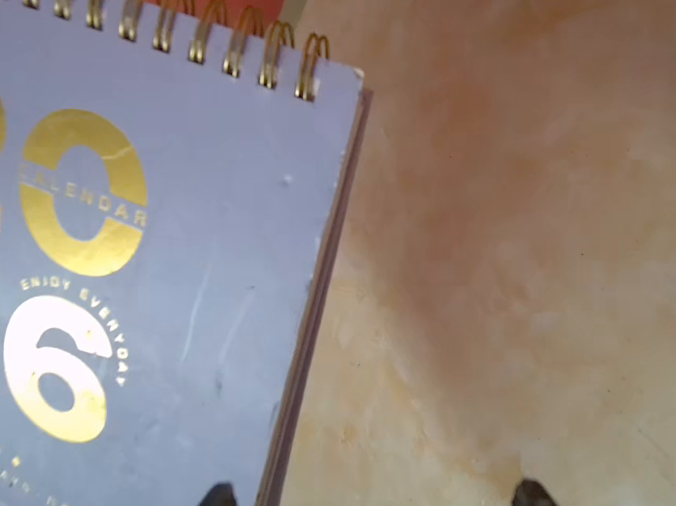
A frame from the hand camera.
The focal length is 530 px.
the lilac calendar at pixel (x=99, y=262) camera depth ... 5.8 inches
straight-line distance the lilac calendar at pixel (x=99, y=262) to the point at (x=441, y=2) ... 9.9 inches
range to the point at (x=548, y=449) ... 8.5 inches
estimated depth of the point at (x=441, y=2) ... 12.2 inches
